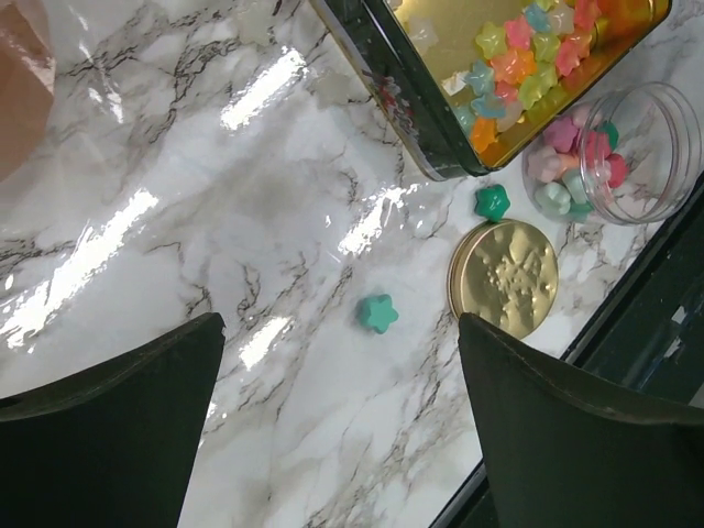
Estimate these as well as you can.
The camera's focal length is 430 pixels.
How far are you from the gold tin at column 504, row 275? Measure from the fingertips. 171 mm in a straight line.
